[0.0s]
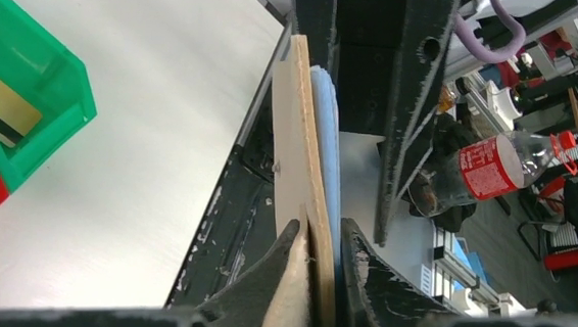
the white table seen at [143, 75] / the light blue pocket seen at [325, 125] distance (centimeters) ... 50.4
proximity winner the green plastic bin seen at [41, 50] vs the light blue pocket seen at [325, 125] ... light blue pocket
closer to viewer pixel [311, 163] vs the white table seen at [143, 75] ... pixel [311, 163]
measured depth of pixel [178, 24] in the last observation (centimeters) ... 65.4
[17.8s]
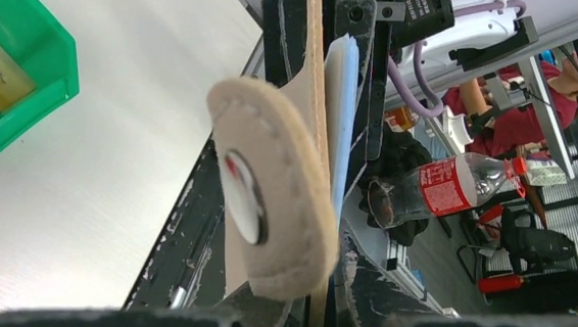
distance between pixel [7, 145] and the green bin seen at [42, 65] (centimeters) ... 9.1
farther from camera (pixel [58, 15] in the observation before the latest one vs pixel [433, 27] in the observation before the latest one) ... pixel [58, 15] in the observation before the latest one
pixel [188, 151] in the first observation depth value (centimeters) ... 58.6
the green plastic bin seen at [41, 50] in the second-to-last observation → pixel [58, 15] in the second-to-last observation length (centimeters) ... 11.9
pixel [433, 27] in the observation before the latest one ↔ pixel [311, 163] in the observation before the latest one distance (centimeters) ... 9.0
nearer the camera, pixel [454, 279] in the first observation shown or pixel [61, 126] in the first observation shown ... pixel [61, 126] in the first observation shown
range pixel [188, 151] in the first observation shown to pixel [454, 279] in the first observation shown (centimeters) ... 65.8
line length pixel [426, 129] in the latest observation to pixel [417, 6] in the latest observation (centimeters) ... 126.8
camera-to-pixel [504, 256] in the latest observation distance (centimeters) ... 399.5
